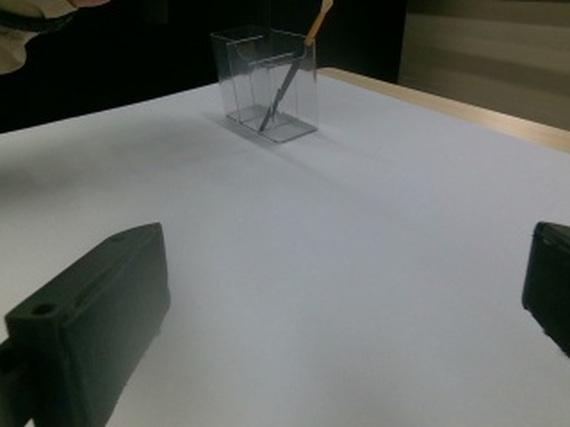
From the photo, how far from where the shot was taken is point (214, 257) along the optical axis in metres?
0.281

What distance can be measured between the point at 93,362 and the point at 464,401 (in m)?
0.169

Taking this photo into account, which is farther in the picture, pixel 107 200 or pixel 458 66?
pixel 458 66

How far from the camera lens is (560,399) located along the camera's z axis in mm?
168

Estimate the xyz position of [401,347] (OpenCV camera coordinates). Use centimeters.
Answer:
(6.2, 7.2, 20.2)

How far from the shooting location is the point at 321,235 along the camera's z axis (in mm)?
289

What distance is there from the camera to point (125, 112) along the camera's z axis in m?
0.566

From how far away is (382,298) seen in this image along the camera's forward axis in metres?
0.232

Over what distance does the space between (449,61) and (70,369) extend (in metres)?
1.763

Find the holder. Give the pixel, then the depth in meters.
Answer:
(266, 86), 0.394 meters

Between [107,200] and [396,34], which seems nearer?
[107,200]

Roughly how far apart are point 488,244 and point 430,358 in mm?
108

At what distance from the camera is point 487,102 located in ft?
4.838

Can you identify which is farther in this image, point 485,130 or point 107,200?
point 485,130

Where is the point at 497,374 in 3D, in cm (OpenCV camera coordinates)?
(10.4, 7.9, 18.2)

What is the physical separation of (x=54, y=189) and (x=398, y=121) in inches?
14.66

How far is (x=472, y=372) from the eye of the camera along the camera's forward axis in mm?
185

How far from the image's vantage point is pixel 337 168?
37.0 cm
